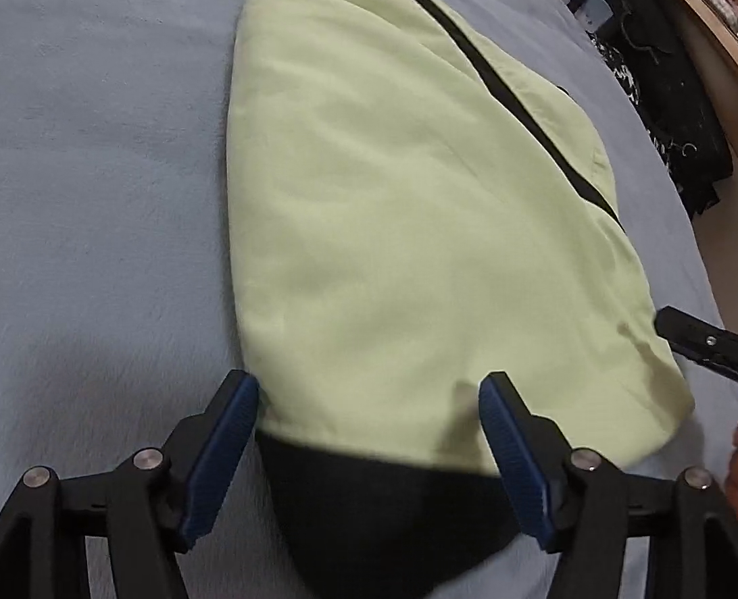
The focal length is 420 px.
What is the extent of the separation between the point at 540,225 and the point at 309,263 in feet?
0.450

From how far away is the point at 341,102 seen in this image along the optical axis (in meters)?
0.169

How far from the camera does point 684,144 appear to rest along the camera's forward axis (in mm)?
843

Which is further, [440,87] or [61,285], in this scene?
[440,87]

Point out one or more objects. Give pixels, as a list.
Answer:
- blue-grey blanket [8, 141]

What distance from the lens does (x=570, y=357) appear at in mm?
191

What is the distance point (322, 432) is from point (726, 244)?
147.5cm

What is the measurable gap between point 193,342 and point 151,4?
0.680ft

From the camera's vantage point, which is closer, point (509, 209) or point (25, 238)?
point (25, 238)

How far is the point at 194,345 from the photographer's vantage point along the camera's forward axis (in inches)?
5.86

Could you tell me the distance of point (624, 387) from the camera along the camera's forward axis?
211 millimetres

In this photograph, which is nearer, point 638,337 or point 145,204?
point 145,204

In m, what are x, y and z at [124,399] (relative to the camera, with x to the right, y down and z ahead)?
(-0.088, 0.038, 0.129)

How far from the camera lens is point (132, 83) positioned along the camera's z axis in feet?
0.537

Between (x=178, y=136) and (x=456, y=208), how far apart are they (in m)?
0.134

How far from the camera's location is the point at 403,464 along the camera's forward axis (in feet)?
0.410

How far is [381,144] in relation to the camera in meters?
0.170

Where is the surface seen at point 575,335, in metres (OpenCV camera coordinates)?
(0.108, 0.021, 0.199)
